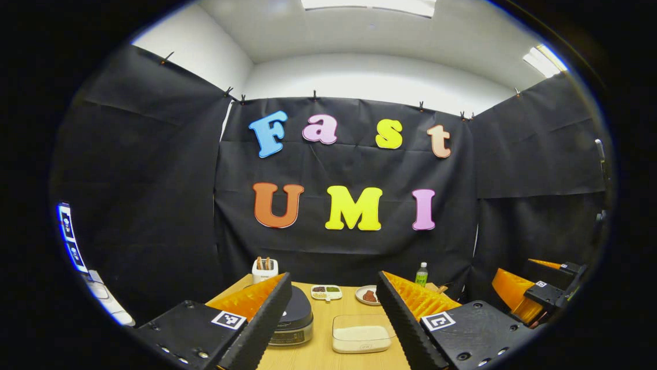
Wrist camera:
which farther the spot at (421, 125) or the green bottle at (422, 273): The spot at (421, 125)
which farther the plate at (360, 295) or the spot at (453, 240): The spot at (453, 240)
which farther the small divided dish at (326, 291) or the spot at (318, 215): The spot at (318, 215)
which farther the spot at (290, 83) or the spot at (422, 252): The spot at (290, 83)
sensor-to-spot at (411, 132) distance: 1095 millimetres
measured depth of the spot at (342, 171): 1091 millimetres
